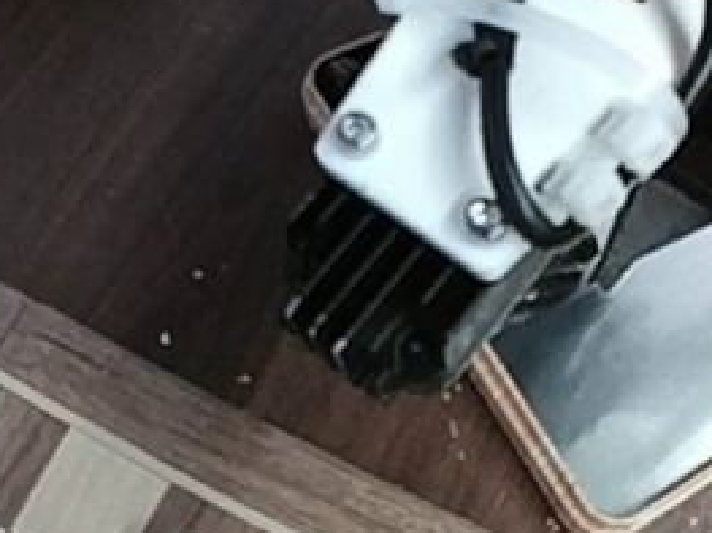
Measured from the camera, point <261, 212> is 27.2 centimeters away.
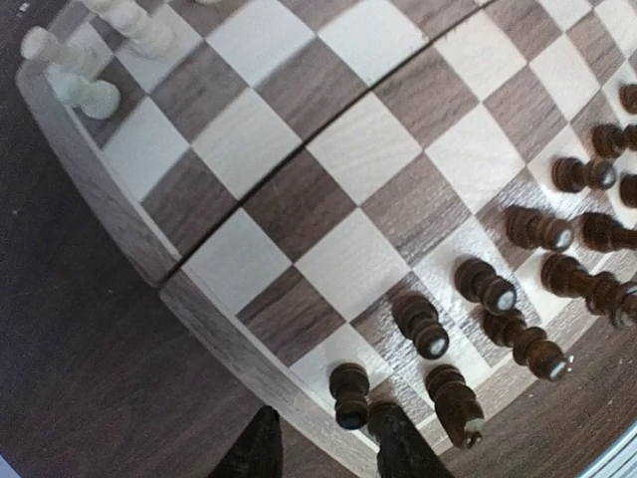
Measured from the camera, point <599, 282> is 8.8 centimeters away.
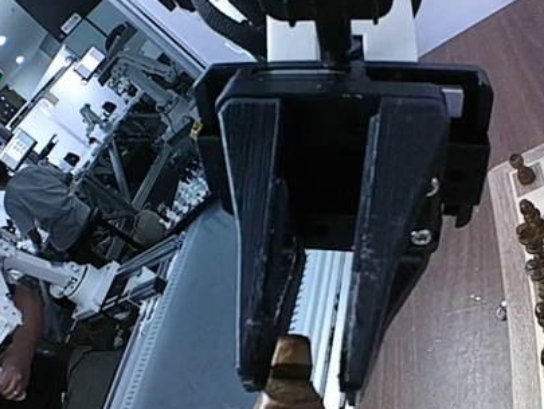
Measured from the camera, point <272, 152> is 12.4 centimeters away.
